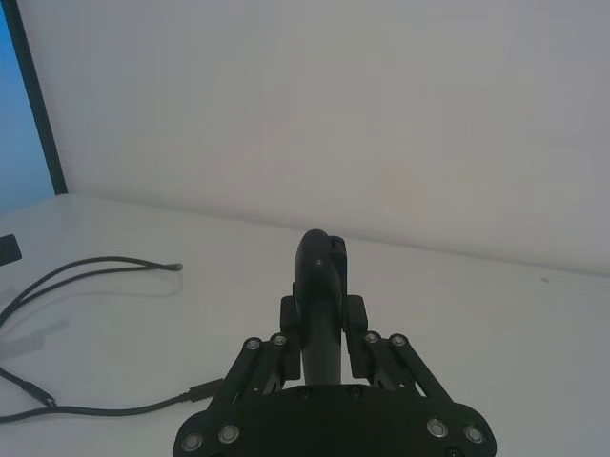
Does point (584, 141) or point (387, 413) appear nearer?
point (387, 413)

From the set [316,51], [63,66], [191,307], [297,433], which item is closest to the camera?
[297,433]

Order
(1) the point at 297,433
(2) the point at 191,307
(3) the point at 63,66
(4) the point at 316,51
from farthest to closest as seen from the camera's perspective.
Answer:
(3) the point at 63,66
(4) the point at 316,51
(2) the point at 191,307
(1) the point at 297,433

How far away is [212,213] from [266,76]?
0.30 metres

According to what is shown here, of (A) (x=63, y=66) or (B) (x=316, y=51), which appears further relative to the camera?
(A) (x=63, y=66)

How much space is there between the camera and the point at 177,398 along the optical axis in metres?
0.36

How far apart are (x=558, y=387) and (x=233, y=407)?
17.04 inches

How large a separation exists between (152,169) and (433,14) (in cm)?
58.6

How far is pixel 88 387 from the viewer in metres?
0.38

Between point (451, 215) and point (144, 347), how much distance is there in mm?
500

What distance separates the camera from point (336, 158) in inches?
25.34

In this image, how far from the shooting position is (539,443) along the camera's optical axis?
0.35 m

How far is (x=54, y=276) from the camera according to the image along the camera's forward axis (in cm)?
53.4

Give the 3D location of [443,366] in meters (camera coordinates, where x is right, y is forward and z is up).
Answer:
(0.154, 0.420, -0.156)

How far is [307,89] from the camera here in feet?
2.00

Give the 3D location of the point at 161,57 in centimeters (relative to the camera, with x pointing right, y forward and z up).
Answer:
(-25.9, 66.1, 30.4)

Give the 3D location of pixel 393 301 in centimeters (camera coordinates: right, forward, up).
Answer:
(11.8, 51.3, -10.0)

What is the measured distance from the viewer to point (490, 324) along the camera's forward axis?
0.48 m

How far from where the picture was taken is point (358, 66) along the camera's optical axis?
56.8 cm

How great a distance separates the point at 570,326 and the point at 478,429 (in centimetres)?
49.6

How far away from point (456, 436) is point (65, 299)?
539mm

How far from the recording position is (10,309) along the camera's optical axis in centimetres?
46.9

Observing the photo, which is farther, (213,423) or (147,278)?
(147,278)
